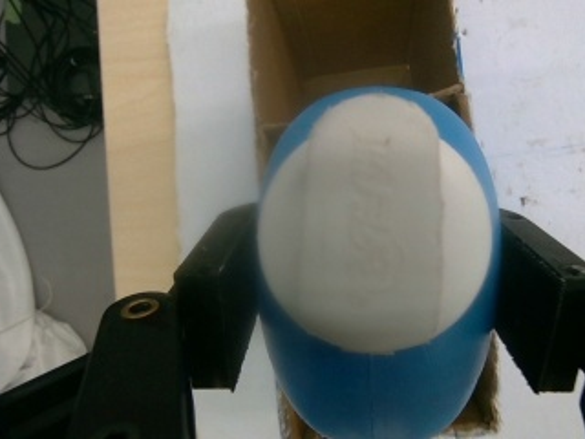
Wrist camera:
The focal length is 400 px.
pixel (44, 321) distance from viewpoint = 1181 millimetres
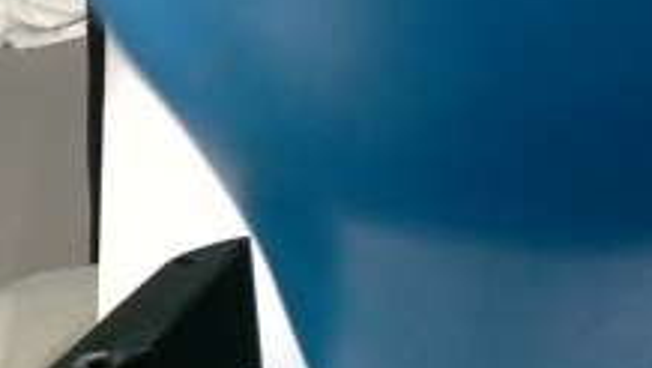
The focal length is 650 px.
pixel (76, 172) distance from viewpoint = 1325 millimetres
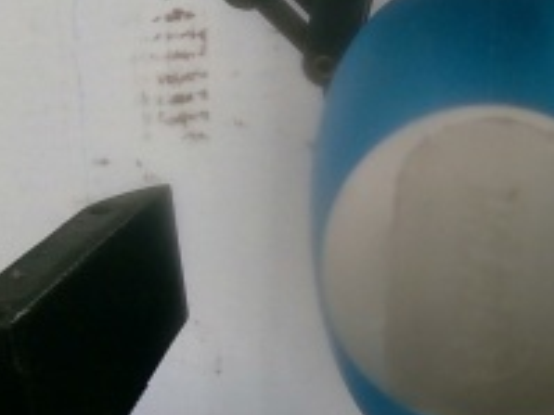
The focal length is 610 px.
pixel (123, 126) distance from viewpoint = 363 millimetres
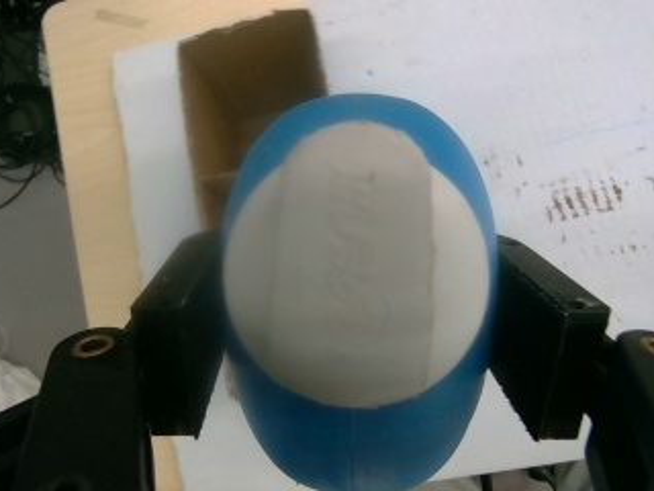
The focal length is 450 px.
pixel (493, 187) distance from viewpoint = 443 millimetres
